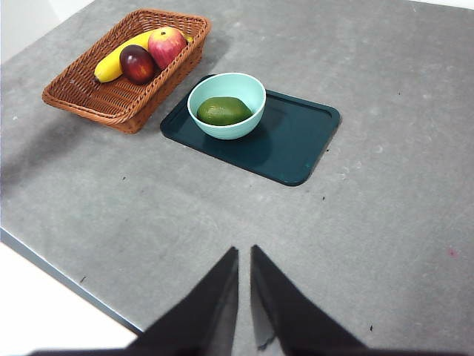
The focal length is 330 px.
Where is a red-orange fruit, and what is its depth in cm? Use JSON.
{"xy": [167, 46], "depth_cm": 59.0}
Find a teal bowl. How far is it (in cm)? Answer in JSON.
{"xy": [233, 84], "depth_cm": 53.7}
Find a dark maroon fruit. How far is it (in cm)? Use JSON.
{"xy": [135, 62], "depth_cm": 58.6}
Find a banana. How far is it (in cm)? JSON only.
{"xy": [115, 61], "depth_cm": 60.9}
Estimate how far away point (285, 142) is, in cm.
51.4
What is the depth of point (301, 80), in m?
0.60
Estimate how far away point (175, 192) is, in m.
0.49
